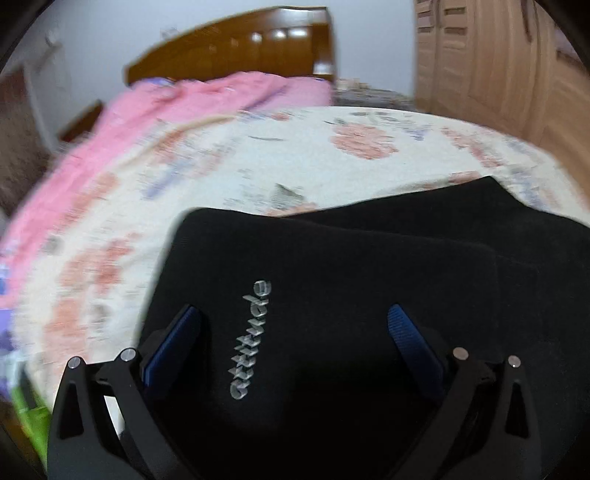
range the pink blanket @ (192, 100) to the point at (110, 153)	489 mm.
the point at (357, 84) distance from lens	1299 mm.
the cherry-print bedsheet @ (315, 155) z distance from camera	Not visible.
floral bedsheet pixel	(228, 162)
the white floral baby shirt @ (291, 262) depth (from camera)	Not in frame.
